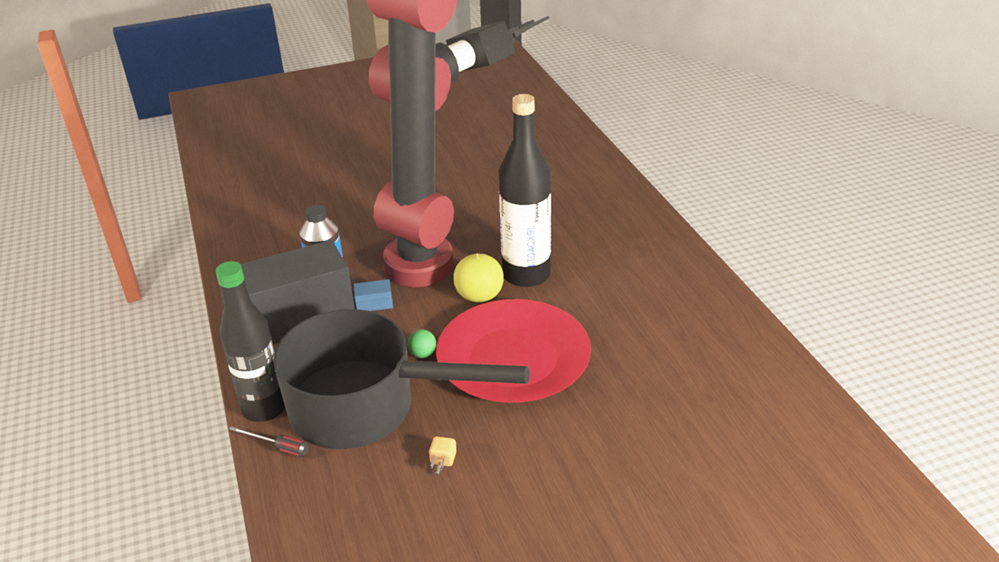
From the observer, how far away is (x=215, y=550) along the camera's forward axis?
2059 mm

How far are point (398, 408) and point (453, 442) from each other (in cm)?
9.2

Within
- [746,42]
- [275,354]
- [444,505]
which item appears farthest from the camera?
[746,42]

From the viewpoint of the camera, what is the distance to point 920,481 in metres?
1.14

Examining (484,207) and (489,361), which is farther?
(484,207)

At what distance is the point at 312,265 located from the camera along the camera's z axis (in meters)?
1.36

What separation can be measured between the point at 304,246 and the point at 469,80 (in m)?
0.74

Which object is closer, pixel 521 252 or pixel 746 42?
pixel 521 252

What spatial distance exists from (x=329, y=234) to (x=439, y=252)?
17.2cm

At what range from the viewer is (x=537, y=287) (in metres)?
1.46

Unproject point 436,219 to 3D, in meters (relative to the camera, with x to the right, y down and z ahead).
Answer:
(-0.095, -0.093, 1.423)

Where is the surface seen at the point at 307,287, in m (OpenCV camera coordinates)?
(-0.273, 0.010, 1.344)

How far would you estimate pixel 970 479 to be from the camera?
2149mm

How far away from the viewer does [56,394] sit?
246.5 cm

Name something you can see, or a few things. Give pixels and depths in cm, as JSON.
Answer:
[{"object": "ball", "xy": [421, 343], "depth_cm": 131.6}]

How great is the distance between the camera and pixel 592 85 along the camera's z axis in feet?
12.44

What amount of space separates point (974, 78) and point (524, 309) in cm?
264.7

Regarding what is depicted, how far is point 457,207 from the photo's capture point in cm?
165.0
